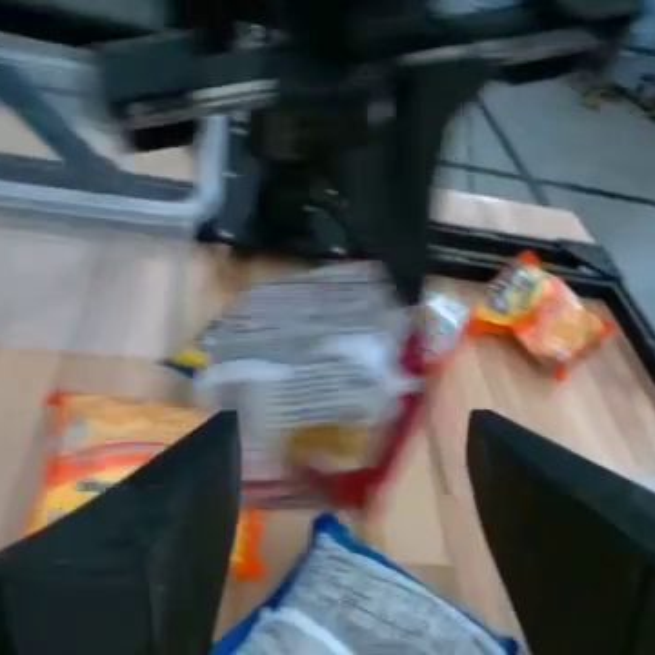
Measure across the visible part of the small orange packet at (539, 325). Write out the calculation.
Actual size ≈ 10.7 cm
Edge pixels: (490, 282), (578, 359)
Size in pixels = √((578 − 490)² + (359 − 282)²) = 117 px
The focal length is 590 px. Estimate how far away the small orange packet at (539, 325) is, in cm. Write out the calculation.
Depth = focal length × actual size / size in pixels = 590 × 10.7 / 117 = 54.0 cm
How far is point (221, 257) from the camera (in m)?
0.557
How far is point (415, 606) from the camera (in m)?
0.325
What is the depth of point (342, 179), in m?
0.217
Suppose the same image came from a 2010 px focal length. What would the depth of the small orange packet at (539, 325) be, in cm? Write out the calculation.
Depth = focal length × actual size / size in pixels = 2010 × 10.7 / 117 = 183.8 cm
